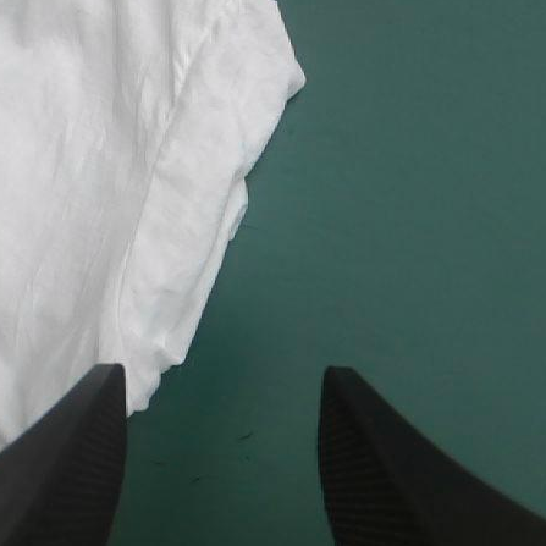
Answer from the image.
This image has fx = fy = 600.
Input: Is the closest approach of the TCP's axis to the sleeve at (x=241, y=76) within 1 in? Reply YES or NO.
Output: NO.
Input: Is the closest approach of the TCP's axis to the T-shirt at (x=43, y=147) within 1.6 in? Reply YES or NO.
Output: NO.
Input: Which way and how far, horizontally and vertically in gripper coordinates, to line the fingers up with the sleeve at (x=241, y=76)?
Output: It's 0.4 in right and 1.9 in up.
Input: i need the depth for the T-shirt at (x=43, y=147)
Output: I'd estimate 11.7 in.
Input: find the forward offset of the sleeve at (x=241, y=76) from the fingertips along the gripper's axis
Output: About 7.6 in along the axis.
